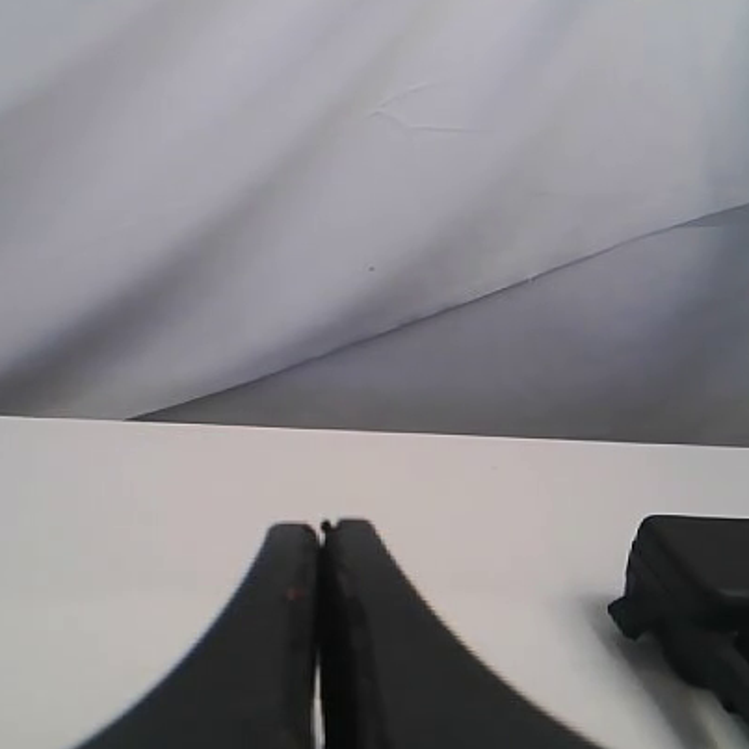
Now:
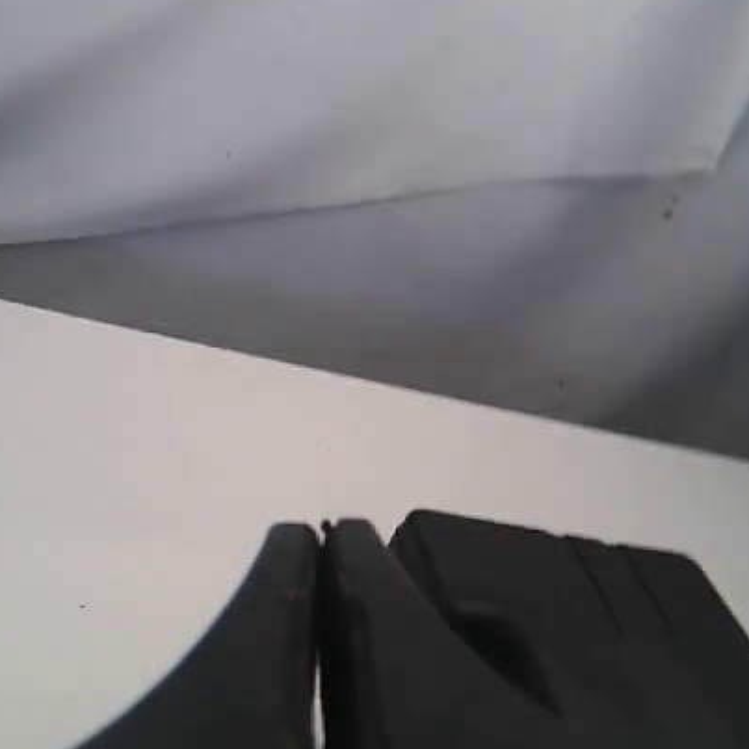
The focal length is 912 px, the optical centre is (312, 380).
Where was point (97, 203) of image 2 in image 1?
[263, 343]
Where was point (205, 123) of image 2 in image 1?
[347, 245]
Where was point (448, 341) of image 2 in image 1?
[631, 413]
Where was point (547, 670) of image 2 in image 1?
out of view
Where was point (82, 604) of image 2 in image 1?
hidden
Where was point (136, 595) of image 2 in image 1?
hidden
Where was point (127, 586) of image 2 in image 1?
hidden
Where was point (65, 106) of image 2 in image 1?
[223, 259]
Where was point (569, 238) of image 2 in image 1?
[731, 276]
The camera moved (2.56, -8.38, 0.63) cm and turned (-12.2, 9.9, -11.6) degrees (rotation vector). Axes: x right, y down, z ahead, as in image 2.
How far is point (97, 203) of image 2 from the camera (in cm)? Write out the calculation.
Match in image 1: (263, 343)
Lens distortion: small
With the camera's turn undone = (263, 343) rotated by (12.2, -9.9, 11.6) degrees = (127, 115)
Disparity in y = 115 - 203 = -88 px
Pixels from centre = 115 - 380 = -265 px
Depth = (focal length × move down - pixels from centre × move ahead) / disparity = (912 × (-8.38) - (-265) × 0.63) / (-88) = (-7642.56 - (-166.95)) / (-88) = -7475.61 / (-88) = 85.0 cm
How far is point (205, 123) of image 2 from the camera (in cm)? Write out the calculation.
Match in image 1: (347, 245)
Lens distortion: small
With the camera's turn undone = (347, 245) rotated by (12.2, -9.9, 11.6) degrees = (236, 30)
Disparity in y = 30 - 123 = -93 px
Pixels from centre = 30 - 380 = -350 px
Depth = (focal length × move down - pixels from centre × move ahead) / disparity = (912 × (-8.38) - (-350) × 0.63) / (-93) = (-7642.56 - (-220.5)) / (-93) = -7422.06 / (-93) = 79.8 cm
